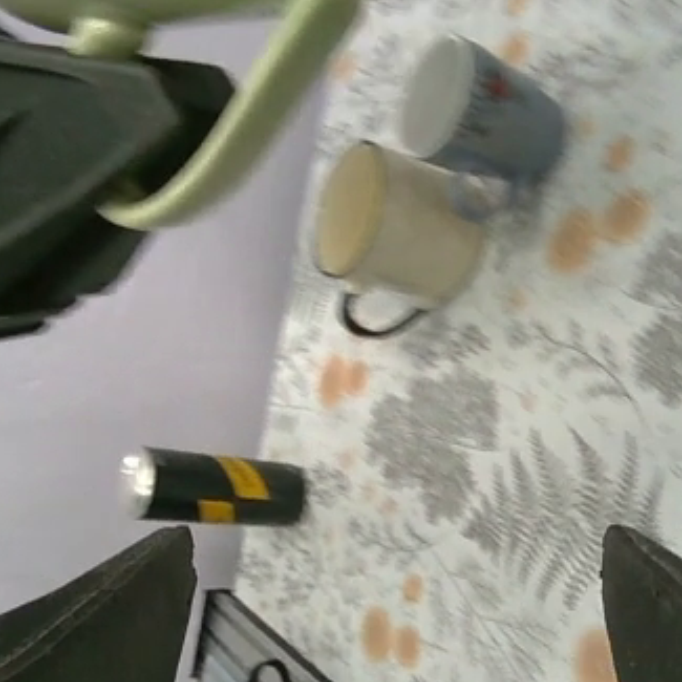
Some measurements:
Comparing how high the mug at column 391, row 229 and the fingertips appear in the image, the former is higher.
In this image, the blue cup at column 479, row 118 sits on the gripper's right.
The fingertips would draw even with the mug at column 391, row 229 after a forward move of 34 centimetres.
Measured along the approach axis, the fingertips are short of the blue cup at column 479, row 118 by 33 centimetres.
